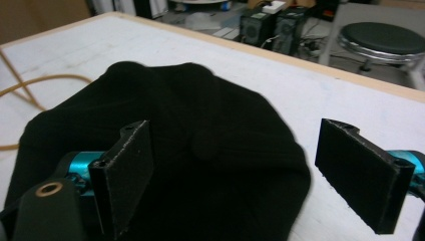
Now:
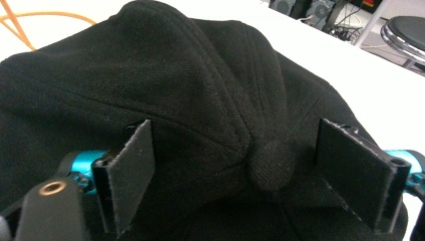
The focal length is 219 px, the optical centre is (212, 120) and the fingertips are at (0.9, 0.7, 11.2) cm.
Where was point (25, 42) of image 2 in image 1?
[36, 106]
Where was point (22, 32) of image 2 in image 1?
[32, 97]
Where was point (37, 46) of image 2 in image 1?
[46, 106]
